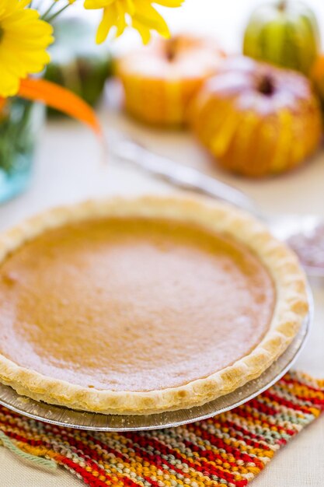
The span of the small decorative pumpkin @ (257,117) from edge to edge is 11.8 cm.
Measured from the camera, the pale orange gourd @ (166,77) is 89.7 cm away.
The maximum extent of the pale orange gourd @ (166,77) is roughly 10.9 cm.
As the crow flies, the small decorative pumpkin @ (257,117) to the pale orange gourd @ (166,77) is 11.4 cm.
